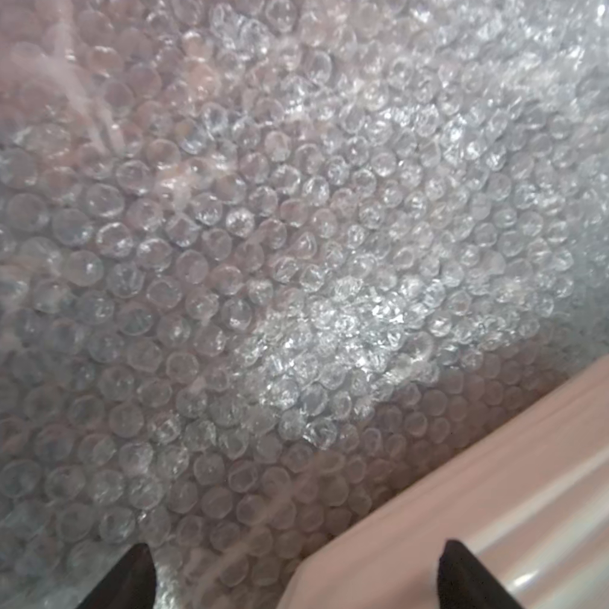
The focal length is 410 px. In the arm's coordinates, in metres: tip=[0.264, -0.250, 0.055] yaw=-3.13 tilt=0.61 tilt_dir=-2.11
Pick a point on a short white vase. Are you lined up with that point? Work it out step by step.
Short white vase: pixel (540, 483)
Going straight down, the gripper lands at: (252, 504)
Offset right in the picture ≈ 0.070 m
Offset up in the picture ≈ 0.011 m
Picture right, in the arm's axes = (cos(yaw), sin(yaw)) = (cos(-3.13), sin(-3.13)) = (-1.000, -0.012)
Picture up, in the arm's axes = (-sin(yaw), cos(yaw)) = (0.012, -1.000)
Move = offset right · picture right + offset up · picture up = 0.070 · (-1.000, -0.012) + 0.011 · (0.012, -1.000) = (-0.070, -0.012) m
Goal = tip + move = (0.264, -0.250) + (-0.070, -0.012) = (0.194, -0.262) m
Length of the move = √((-0.070)² + (-0.012)²) = 0.071 m
Lined up (within 0.02 m)? 0.071 ≥ 0.02, so no
